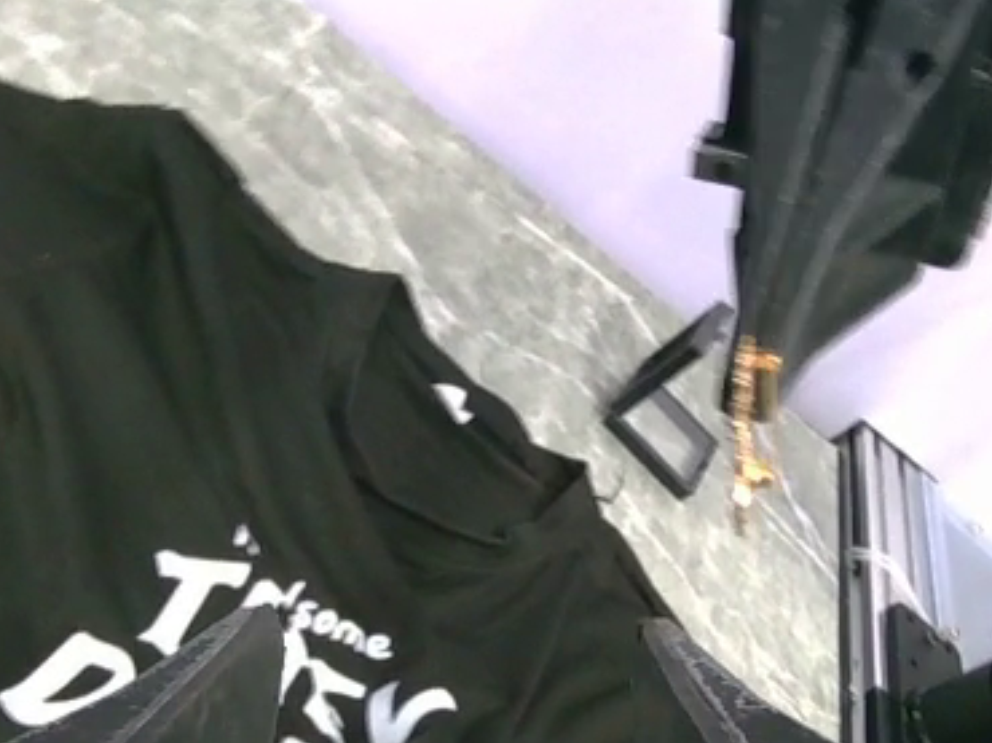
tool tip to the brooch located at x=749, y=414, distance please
Roughly 109 mm.
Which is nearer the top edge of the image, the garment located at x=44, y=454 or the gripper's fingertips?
The garment located at x=44, y=454.
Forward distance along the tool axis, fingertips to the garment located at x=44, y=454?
Roughly 177 mm.
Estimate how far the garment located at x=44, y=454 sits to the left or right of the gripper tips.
Left: 162 mm.
